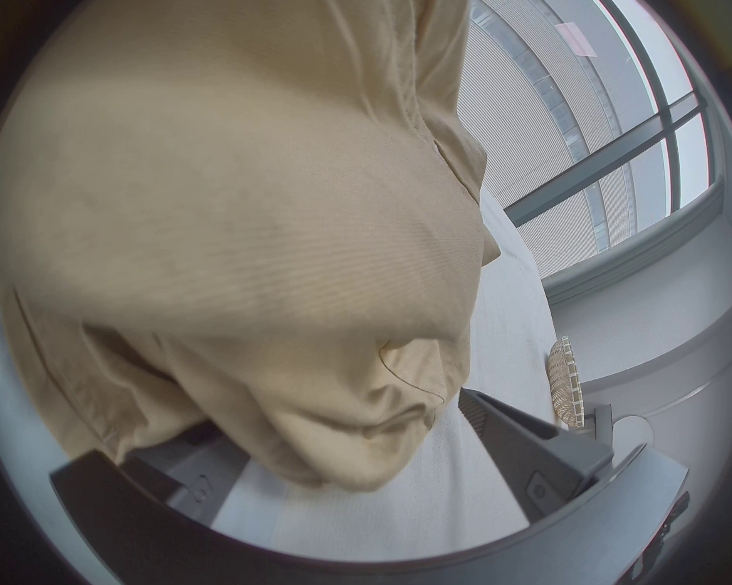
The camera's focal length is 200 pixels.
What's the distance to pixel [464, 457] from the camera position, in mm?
134
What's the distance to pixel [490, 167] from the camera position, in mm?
982
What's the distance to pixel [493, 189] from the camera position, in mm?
1095
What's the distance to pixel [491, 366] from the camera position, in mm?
215
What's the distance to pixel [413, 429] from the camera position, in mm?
98
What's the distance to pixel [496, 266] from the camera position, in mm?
370
